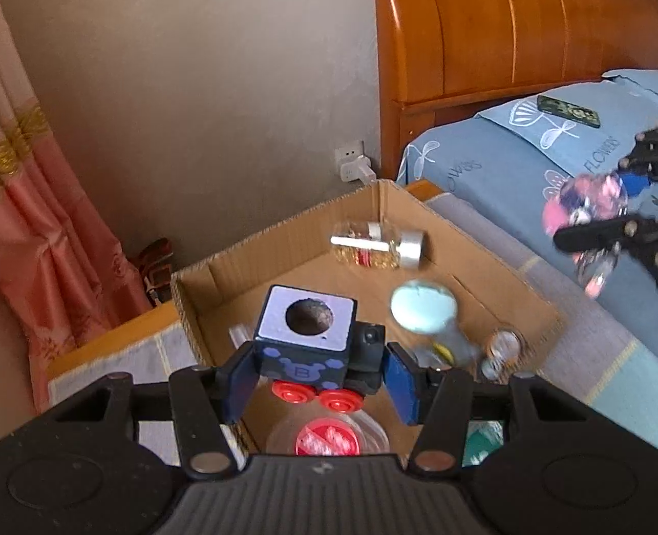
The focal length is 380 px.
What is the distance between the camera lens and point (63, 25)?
497 millimetres

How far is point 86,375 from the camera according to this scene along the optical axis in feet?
1.10

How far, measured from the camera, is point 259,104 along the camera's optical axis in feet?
2.70

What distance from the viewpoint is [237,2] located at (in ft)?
2.11

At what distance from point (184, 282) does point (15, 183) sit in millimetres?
330

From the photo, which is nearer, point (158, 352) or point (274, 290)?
point (274, 290)

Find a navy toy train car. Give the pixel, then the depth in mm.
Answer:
[306,341], 127 mm

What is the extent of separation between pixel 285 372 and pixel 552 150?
80.1 cm

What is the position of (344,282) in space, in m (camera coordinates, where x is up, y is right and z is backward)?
(-0.015, 0.016, -0.396)

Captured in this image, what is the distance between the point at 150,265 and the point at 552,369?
87.3 centimetres

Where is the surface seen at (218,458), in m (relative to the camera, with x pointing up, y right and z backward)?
(-0.035, -0.020, -0.061)

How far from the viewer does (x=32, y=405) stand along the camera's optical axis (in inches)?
19.35

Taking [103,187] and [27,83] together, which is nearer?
[27,83]

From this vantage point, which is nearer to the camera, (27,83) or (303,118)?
(27,83)

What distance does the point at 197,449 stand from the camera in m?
0.06

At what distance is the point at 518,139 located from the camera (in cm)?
77.6

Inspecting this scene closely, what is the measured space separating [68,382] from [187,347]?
0.493 ft

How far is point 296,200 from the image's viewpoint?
3.460 feet
